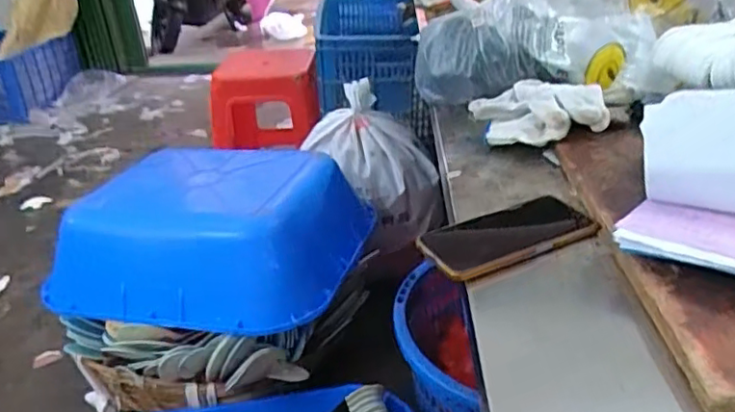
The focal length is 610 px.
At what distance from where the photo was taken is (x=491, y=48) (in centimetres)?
83.7

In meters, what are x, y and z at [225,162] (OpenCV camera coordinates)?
(-0.289, -0.089, 1.251)

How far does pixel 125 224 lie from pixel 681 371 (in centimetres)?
92.7

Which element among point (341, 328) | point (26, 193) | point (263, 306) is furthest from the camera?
point (26, 193)

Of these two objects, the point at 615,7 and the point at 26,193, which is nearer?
the point at 615,7

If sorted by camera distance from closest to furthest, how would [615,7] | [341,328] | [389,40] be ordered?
[615,7] < [341,328] < [389,40]

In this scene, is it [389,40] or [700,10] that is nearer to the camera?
[700,10]

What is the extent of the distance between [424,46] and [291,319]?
49.5 centimetres

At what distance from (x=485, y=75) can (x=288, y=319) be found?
508 millimetres

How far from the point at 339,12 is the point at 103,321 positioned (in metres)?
1.302

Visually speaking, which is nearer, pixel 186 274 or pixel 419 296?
pixel 186 274

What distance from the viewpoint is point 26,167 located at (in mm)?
2446

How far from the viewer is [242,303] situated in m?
1.033

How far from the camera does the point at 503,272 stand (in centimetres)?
54.6

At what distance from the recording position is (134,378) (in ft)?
3.709

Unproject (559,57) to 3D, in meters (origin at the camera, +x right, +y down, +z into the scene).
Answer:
(0.251, -0.195, 0.805)

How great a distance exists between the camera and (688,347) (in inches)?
16.62

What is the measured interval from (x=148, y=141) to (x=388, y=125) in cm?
158.7

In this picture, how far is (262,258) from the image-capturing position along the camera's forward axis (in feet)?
3.418

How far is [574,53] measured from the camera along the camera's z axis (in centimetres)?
83.1

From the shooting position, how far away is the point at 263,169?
1.203 m

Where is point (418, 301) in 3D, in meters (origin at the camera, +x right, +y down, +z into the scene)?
(0.108, 0.202, 1.289)

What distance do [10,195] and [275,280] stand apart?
168.1cm
